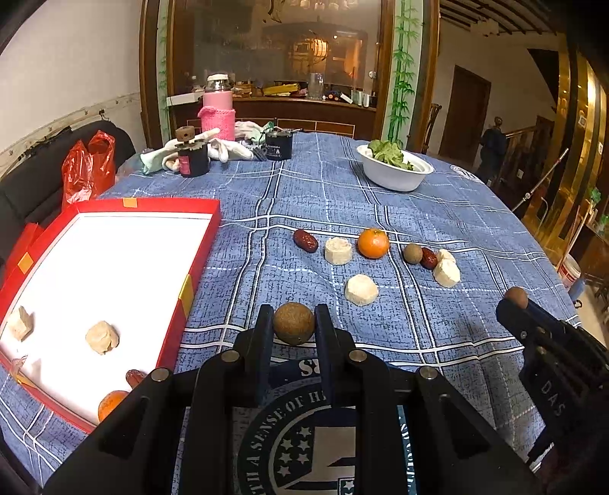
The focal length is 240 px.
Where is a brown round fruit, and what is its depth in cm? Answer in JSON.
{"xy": [294, 324], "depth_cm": 10.4}
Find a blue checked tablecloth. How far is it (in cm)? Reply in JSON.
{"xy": [305, 190], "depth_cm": 33.9}
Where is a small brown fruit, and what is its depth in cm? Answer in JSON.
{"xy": [412, 253], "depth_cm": 23.1}
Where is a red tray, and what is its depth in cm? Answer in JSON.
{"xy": [198, 259], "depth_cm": 19.4}
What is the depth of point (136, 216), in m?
0.265
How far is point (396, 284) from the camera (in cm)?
21.2
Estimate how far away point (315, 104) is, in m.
1.027
